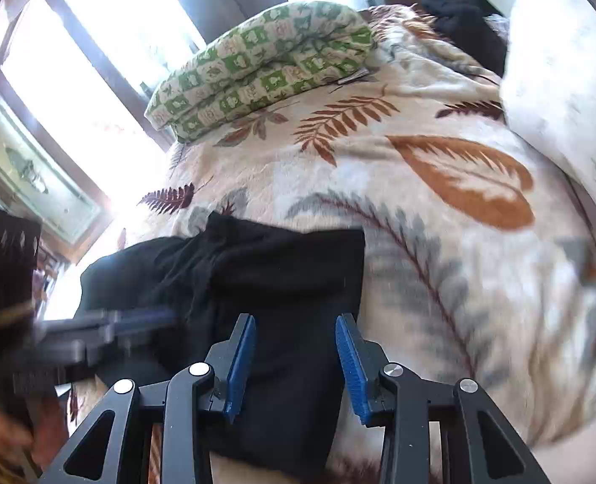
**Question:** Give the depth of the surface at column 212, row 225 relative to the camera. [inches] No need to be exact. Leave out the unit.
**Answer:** 10

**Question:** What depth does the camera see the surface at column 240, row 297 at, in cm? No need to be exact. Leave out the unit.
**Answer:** 20

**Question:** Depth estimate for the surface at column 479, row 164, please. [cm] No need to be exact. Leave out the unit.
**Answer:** 20

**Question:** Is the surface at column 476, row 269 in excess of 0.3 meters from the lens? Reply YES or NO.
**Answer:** NO.

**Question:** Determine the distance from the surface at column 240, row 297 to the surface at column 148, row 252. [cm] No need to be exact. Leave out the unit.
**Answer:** 15

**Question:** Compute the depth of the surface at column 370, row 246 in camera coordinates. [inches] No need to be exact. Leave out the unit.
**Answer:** 8

